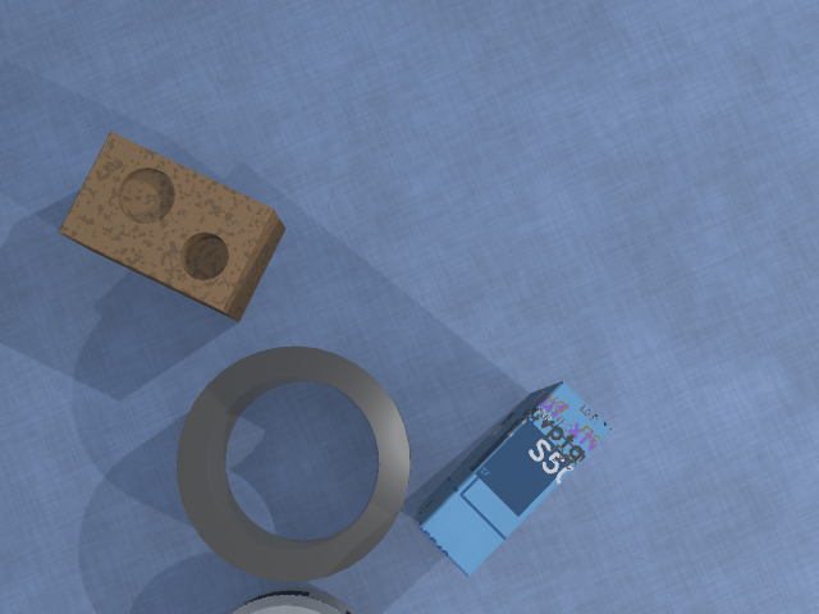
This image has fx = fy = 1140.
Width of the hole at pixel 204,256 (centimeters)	2.2
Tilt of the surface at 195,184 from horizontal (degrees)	0
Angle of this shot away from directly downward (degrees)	7
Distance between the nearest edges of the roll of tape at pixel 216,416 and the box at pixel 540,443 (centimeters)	0.8
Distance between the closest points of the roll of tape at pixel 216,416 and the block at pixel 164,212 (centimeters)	2.3
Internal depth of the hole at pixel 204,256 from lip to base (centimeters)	1.5
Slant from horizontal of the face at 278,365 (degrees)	0
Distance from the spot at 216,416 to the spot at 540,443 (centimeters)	15.7
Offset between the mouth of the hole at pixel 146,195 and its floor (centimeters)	0.6
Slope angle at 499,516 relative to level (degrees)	0
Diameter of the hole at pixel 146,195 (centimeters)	2.6
